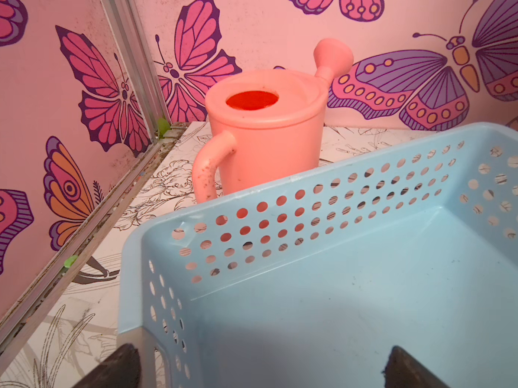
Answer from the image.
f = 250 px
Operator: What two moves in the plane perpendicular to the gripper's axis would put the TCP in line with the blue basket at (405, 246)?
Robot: right: 13.2cm and down: 3.9cm
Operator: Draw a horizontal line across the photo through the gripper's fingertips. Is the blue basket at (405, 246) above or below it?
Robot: above
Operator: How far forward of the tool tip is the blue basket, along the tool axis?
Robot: 13.3cm
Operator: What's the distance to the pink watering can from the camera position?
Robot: 16.5cm
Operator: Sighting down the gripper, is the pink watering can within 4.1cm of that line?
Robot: no
